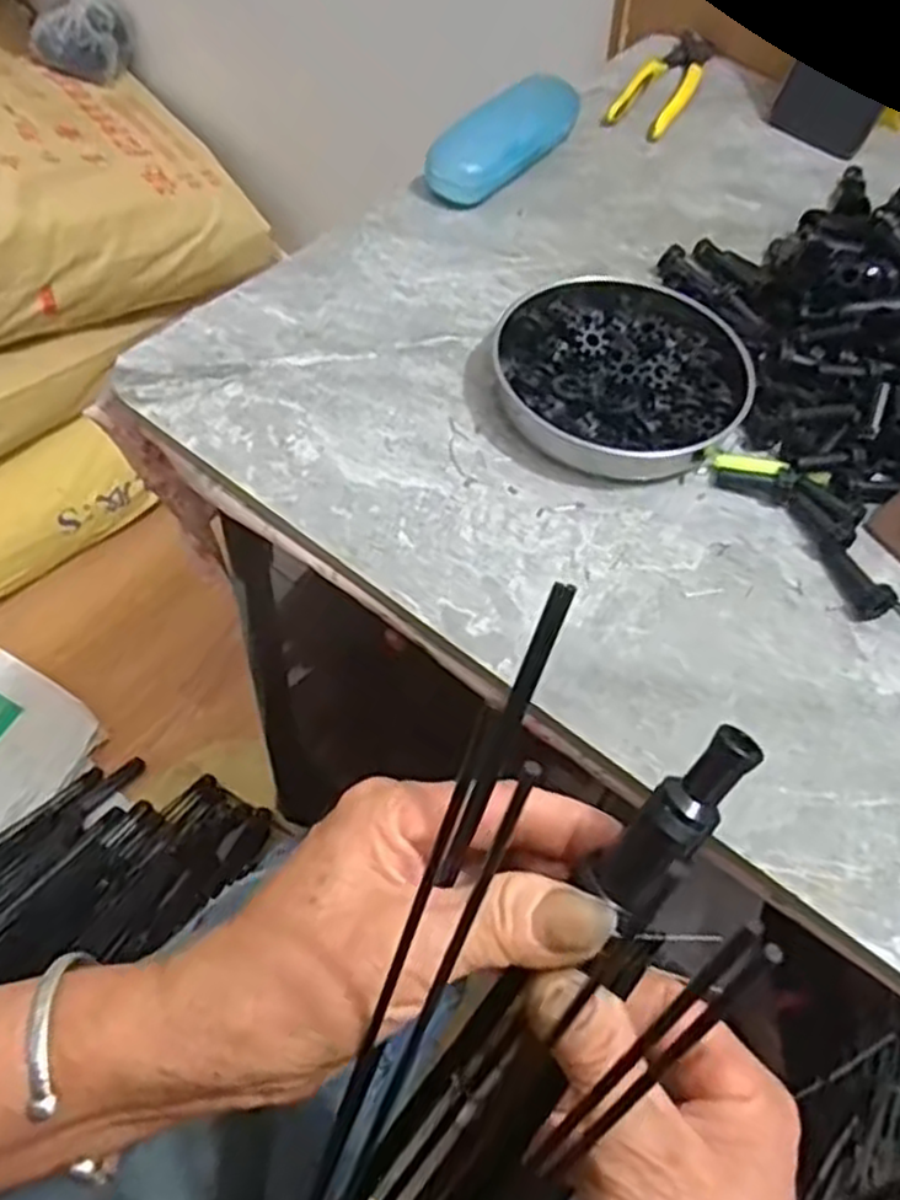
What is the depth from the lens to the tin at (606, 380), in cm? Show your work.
Opposite edges: (494, 380), (755, 380)
True size across the line of sight ≈ 14.4 cm
Size in the image = 755 − 494 = 261 px
Focal length ≈ 890 px
Depth = focal length × true size ÷ size in the image = 890 × 14.4 ÷ 261 = 49.1 cm
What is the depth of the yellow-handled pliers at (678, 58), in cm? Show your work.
Opposite edges: (690, 31), (612, 125)
True size across the line of sight ≈ 9.7 cm
Size in the image = √((690 − 612)² + (125 − 31)²) = 122 px
Depth = focal length × true size ÷ size in the image = 890 × 9.7 ÷ 122 = 70.8 cm
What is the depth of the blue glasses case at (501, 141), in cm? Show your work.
Opposite edges: (428, 191), (572, 86)
True size across the line of sight ≈ 12.4 cm
Size in the image = √((572 − 428)² + (191 − 86)²) = 178 px
Depth = focal length × true size ÷ size in the image = 890 × 12.4 ÷ 178 = 62.0 cm
